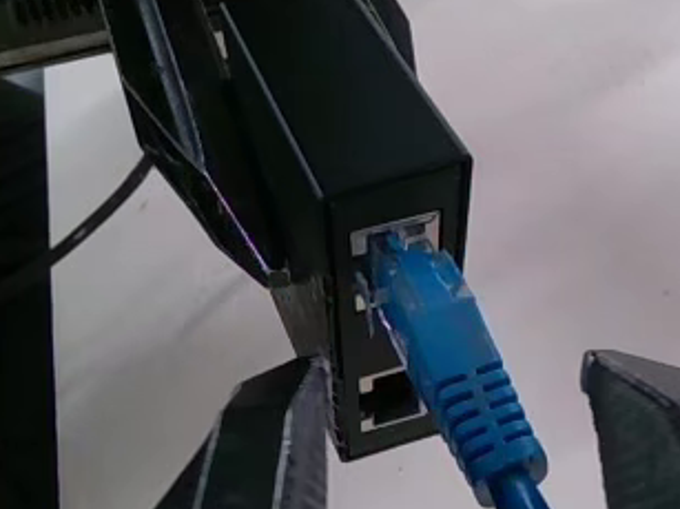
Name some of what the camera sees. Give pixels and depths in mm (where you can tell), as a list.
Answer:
- small black box [351,198]: 105 mm
- blue Ethernet cable [459,390]

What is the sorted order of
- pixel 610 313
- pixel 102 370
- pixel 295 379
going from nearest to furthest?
pixel 295 379
pixel 610 313
pixel 102 370

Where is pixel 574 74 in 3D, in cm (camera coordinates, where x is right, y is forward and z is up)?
(7.4, 27.9, 5.7)

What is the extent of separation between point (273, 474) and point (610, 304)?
16.5 cm

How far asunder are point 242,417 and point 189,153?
0.05m

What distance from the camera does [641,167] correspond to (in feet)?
0.80

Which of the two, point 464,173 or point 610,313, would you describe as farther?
point 610,313

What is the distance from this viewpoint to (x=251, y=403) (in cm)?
8.3

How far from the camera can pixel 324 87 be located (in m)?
0.11

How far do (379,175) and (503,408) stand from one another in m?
0.03

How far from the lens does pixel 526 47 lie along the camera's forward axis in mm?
297

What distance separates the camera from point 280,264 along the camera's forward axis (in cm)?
11.9

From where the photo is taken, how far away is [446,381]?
3.85 inches

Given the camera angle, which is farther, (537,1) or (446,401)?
(537,1)

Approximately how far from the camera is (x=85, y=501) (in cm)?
25.9

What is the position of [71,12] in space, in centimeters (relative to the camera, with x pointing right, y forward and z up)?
(-4.5, 15.5, 4.1)

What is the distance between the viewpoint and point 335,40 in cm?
11.5

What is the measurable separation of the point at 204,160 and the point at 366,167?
0.083 feet
